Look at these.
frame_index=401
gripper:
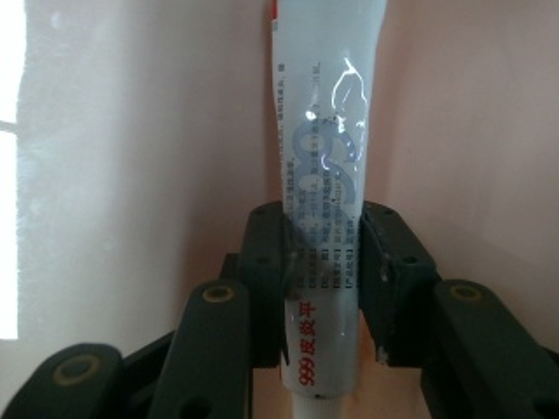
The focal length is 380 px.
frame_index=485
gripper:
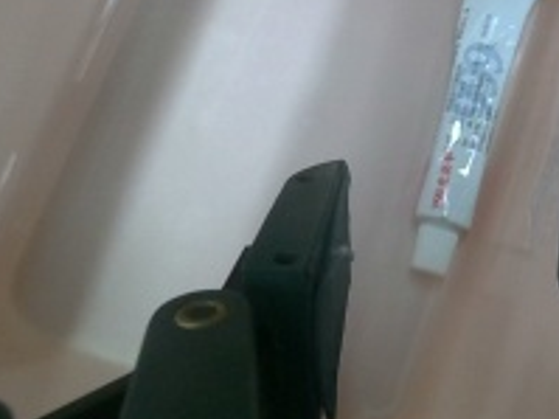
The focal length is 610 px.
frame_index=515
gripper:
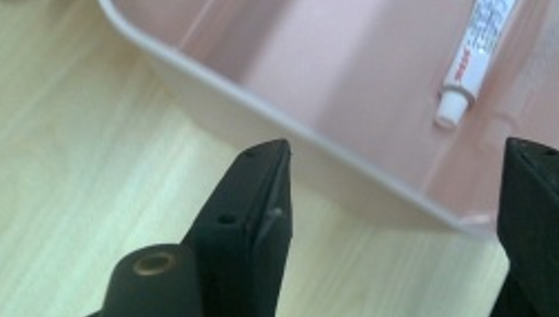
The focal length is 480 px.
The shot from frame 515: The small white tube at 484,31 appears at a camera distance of 263 mm.
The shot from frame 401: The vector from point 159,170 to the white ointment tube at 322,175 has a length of 54 mm.
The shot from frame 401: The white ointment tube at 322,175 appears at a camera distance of 91 mm.
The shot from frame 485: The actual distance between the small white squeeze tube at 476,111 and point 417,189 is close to 38 mm.
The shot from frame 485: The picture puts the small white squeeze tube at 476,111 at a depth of 217 mm.
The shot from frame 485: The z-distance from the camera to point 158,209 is 227 mm.
